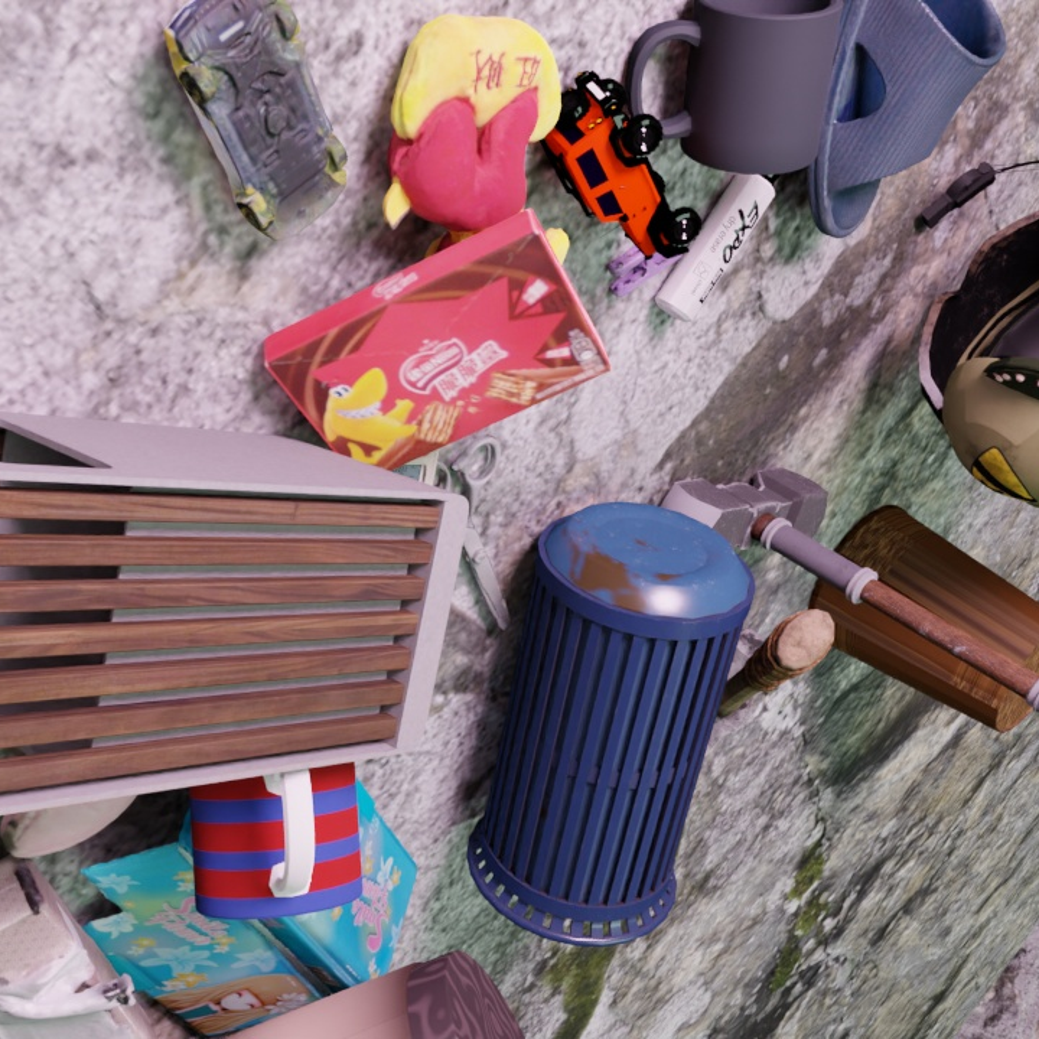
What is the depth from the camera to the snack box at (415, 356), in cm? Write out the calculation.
Opposite edges: (305, 419), (572, 286)
True size across the line of sight ≈ 13.4 cm
Apparent size = √((572 - 305)² + (419 - 286)²) = 298 px
Focal length ≈ 1320 px
Depth = focal length × true size / apparent size = 1320 × 13.4 / 298 = 59.4 cm
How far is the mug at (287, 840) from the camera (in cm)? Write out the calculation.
Opposite edges: (191, 840), (360, 841)
True size across the line of sight ≈ 7.4 cm
Apparent size = √((360 - 191)² + (841 - 840)²) = 169 px
Depth = focal length × true size / apparent size = 1320 × 7.4 / 169 = 57.8 cm
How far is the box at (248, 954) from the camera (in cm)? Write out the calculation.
Opposite edges: (112, 965), (405, 848)
True size across the line of sight ≈ 17.3 cm
Apparent size = √((405 - 112)² + (965 - 848)²) = 315 px
Depth = focal length × true size / apparent size = 1320 × 17.3 / 315 = 72.5 cm
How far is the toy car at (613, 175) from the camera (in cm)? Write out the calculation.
Opposite edges: (562, 100), (698, 233)
True size across the line of sight ≈ 9.3 cm
Apparent size = √((698 - 562)² + (233 - 100)²) = 190 px
Depth = focal length × true size / apparent size = 1320 × 9.3 / 190 = 64.6 cm
